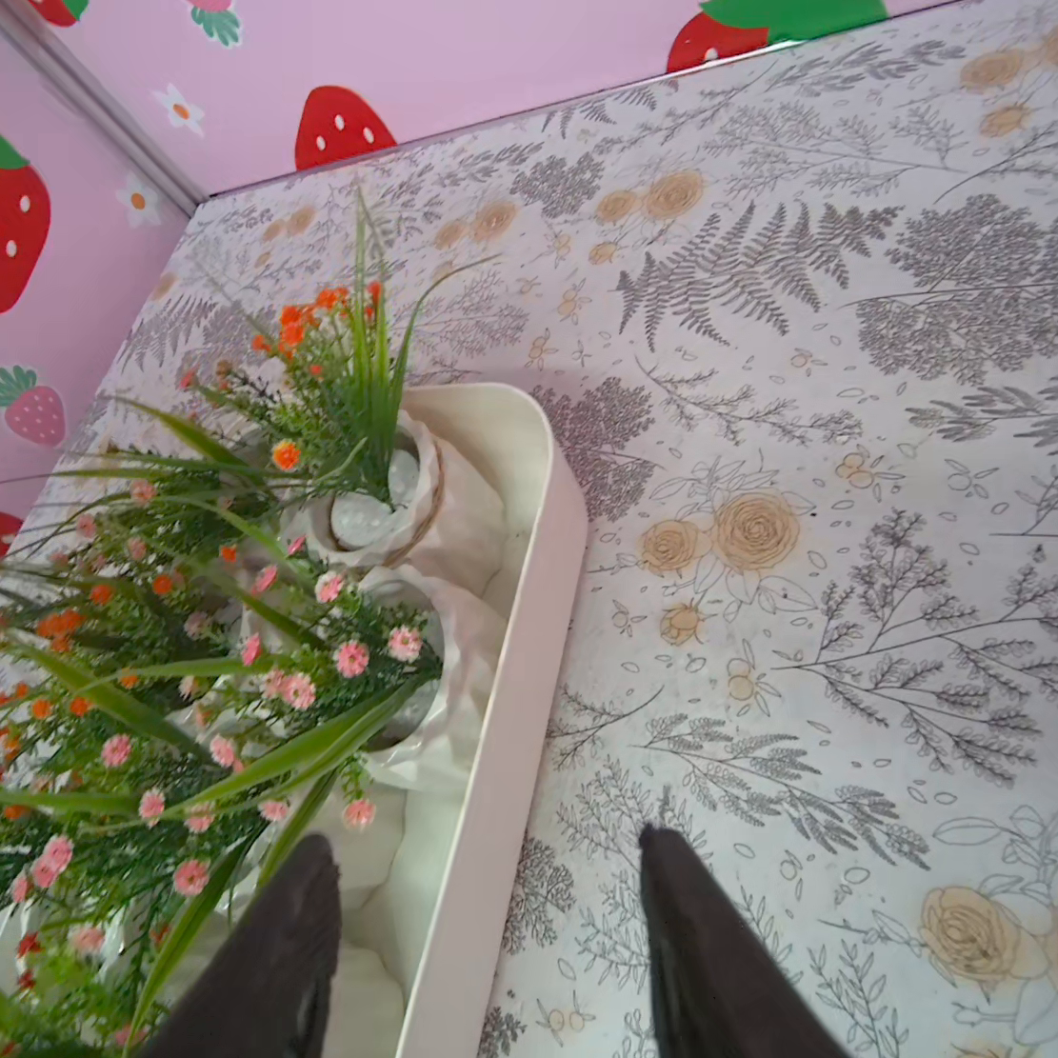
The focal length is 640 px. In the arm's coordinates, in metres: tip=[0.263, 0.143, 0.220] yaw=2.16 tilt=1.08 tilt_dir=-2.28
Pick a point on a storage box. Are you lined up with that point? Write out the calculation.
Storage box: at (531, 644)
Where the gripper would land if lowered straight down: (723, 919)
Error right in the image ≈ -0.055 m
Error up in the image ≈ 0.097 m
Image right, in the arm's axes = (cos(yaw), sin(yaw)) = (cos(2.16), sin(2.16)) = (-0.556, 0.831)
Image up, in the arm's axes = (-sin(yaw), cos(yaw)) = (-0.831, -0.556)
Move = error right * image right + error up * image up = -0.055 * (-0.556, 0.831) + 0.097 * (-0.831, -0.556) = (-0.050, -0.100) m
New position = tip + move = (0.263, 0.143) + (-0.050, -0.100) = (0.213, 0.043) m
Distance to move = sqrt((-0.050)^2 + (-0.100)^2) = 0.112 m
Lined up (within 0.02 m)? 0.112 >= 0.02, so no
